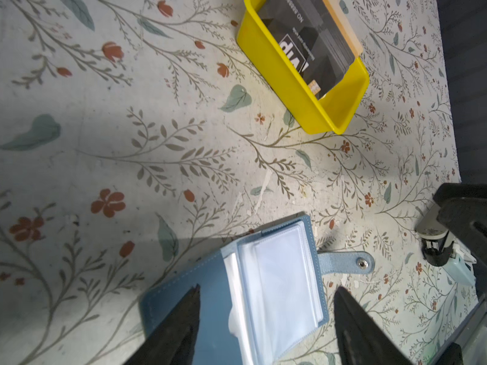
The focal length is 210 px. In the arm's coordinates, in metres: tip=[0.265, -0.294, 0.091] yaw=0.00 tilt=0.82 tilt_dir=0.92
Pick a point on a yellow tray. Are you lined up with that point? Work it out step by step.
Yellow tray: pixel (321, 116)
Spot straight below the gripper: (218, 270)
Error right in the picture ~ 0.079 m
Error up in the picture ~ 0.117 m
Picture right, in the arm's axes = (cos(yaw), sin(yaw)) = (cos(0.00), sin(0.00)) = (1.000, 0.000)
Picture up, in the arm's axes = (-sin(yaw), cos(yaw)) = (0.000, 1.000)
Move = error right * picture right + error up * picture up = 0.079 * (1.000, 0.000) + 0.117 * (0.000, 1.000) = (0.079, 0.117) m
Goal = tip + move = (0.265, -0.294) + (0.079, 0.117) = (0.344, -0.177) m
Distance to move = sqrt(0.079**2 + 0.117**2) = 0.141 m
Lined up (within 0.02 m)? 0.141 >= 0.02, so no
